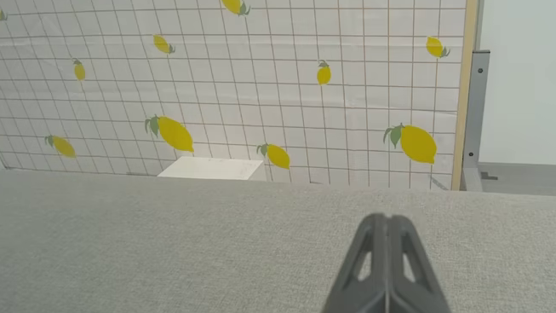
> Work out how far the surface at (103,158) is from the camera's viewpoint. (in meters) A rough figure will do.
1.22
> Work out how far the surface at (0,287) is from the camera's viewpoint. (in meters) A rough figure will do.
0.36
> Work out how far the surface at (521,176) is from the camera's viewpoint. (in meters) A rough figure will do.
1.00
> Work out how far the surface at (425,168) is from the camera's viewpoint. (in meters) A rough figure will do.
0.91
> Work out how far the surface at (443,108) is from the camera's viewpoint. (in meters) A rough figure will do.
0.84
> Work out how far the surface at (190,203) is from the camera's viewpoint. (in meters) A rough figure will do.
0.45
